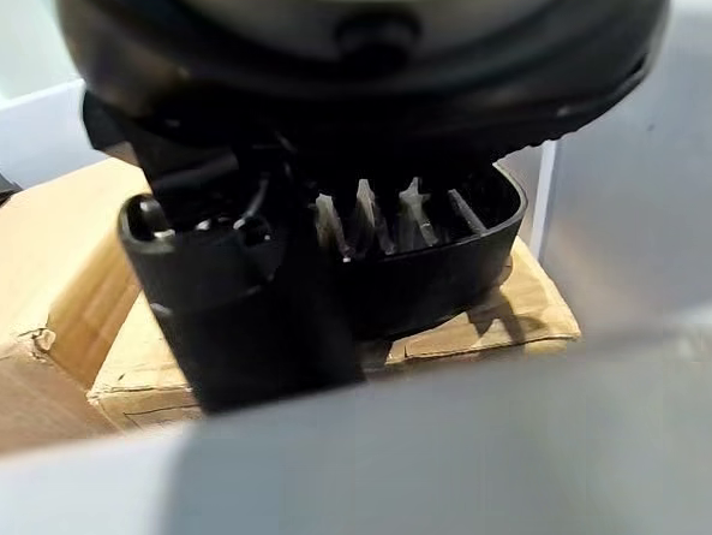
what is distance of the surface at (x=470, y=386) to the camera
In m, please.

0.05

Would you say the surface at (x=368, y=469) sits under 0.02 metres away from the camera?

No

What's the range from the camera to the surface at (x=630, y=338)? In m, please.

0.05

Of the surface at (x=688, y=22) and the surface at (x=135, y=196), which has the smaller depth?

surface at (x=135, y=196)

Estimate the distance from the camera to the surface at (x=489, y=70). In m, please.

0.05

How far from the camera would you say the surface at (x=52, y=525) is? In m, please.

0.04

What's the spatial distance between the surface at (x=368, y=469) and the surface at (x=630, y=338)? In m, please.

0.04

